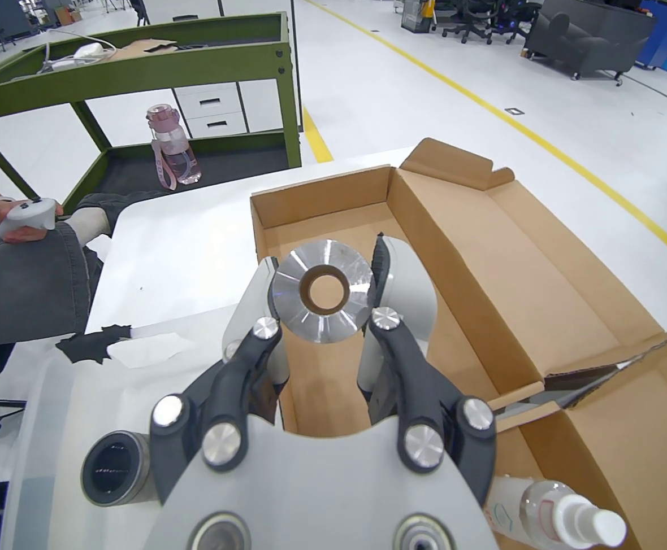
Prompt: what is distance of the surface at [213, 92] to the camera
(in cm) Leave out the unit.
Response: 148.4

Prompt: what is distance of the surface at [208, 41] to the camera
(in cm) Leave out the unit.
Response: 60.5

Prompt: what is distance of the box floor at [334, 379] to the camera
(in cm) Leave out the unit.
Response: 28.9

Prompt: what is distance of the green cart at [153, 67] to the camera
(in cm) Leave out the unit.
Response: 41.4

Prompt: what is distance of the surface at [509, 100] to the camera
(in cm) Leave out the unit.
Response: 193.8

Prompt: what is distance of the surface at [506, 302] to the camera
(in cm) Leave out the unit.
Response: 25.9

